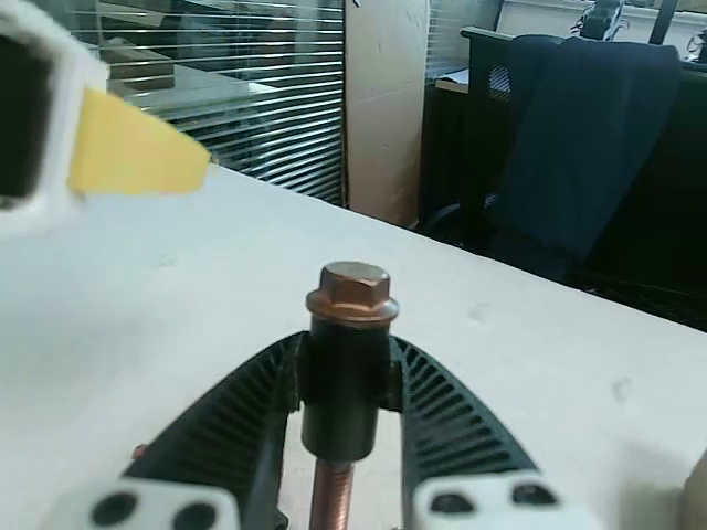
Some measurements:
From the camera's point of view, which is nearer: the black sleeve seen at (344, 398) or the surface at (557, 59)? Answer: the black sleeve seen at (344, 398)
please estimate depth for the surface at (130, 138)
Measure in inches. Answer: 4.8 in
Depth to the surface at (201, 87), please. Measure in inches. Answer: 35.2 in
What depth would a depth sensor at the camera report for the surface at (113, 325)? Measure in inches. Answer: 13.5 in
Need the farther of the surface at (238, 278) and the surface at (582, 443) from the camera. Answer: the surface at (238, 278)
